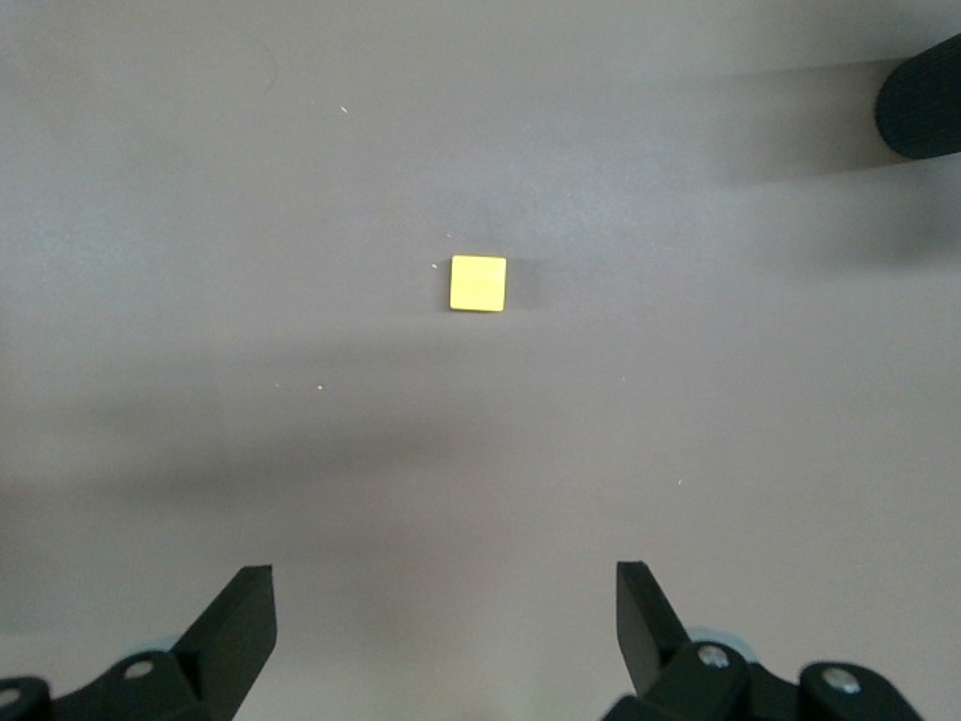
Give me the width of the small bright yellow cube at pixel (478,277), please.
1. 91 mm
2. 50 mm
2. 50 mm

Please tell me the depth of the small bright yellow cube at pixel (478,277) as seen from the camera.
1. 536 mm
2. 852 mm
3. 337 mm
1. 536 mm

